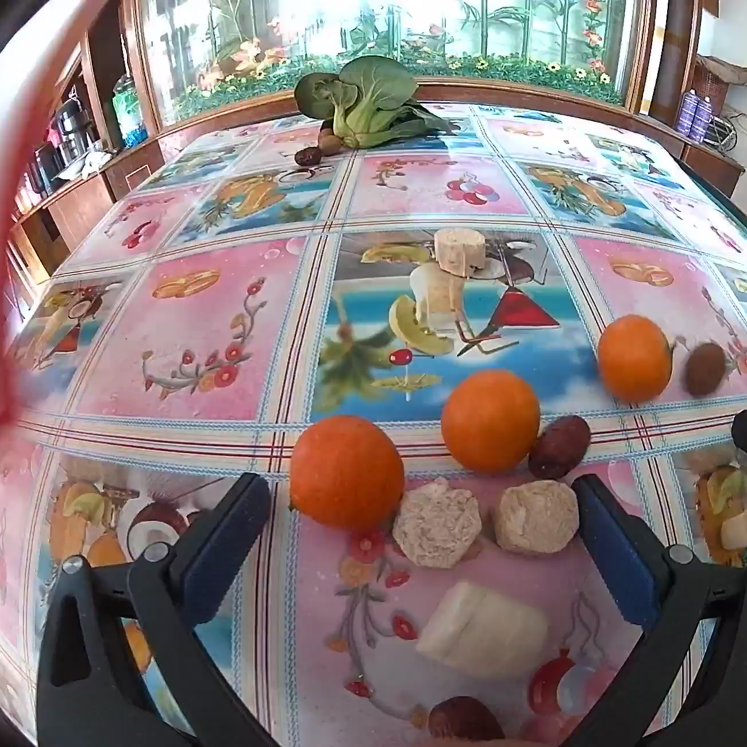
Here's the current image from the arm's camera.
Once the photo is flipped top to bottom, which side of the frame holds the dark red date, left or right?
A: left
B: right
Answer:
B: right
Which horizontal direction in the camera image points from the beige chunk toward the brown kiwi: right or left?
A: right
B: left
Answer:
A: right
Going left to right through the image, is the dark red date the first of the bok choy and the dark red date you would count?
A: yes
B: no
Answer:
B: no
If the two objects were slid sideways until they lined up along the camera's line of sight, which would be blocked from view, the dark red date or the bok choy?
A: the bok choy
B: the dark red date
Answer:
A: the bok choy
Is the sign of range_to(the dark red date) minus range_to(the beige chunk) negative or positive?
A: positive
B: negative
Answer:
B: negative
If a level laser beam moves downward across the image from its top, which of the brown kiwi or the beige chunk does it cross first?
A: the brown kiwi
B: the beige chunk
Answer:
B: the beige chunk
